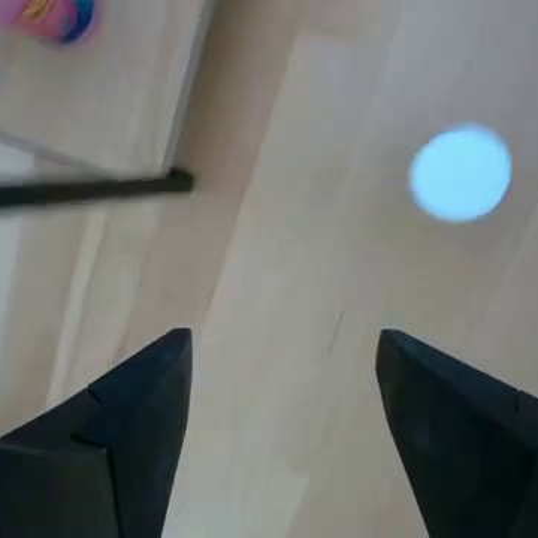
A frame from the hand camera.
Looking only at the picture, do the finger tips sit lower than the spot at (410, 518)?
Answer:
no
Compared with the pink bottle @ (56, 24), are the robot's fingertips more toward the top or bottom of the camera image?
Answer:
bottom
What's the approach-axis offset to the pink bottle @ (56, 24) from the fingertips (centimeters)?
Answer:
13.8
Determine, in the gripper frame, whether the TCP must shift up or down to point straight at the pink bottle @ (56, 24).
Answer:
up
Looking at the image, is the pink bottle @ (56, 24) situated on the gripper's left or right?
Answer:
left
